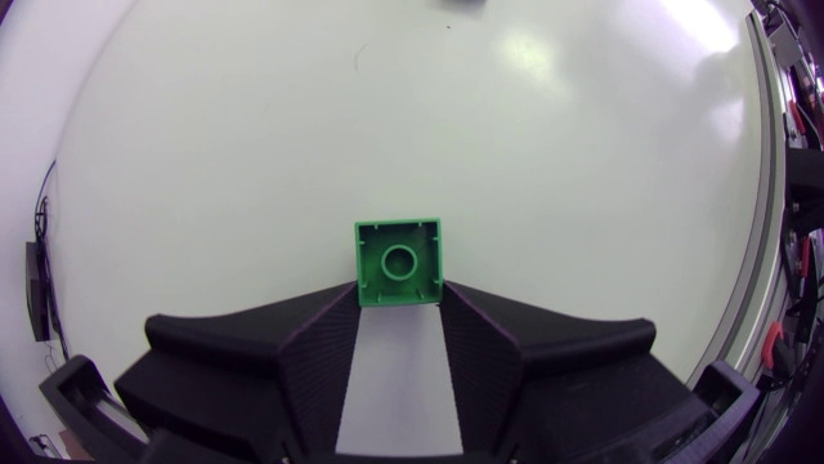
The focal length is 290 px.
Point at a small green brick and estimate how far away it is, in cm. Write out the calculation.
Pixel: (401, 262)
Endpoints: (396, 220), (400, 304)
Size in pixels = √((400 - 396)² + (304 - 220)²) = 84 px
Physical size ≈ 3.1 cm
Depth = focal length × physical size / size in pixels = 290 × 3.1 / 84 = 10.7 cm
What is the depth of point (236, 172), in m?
0.160
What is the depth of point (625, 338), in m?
0.035
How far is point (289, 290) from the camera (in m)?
0.146
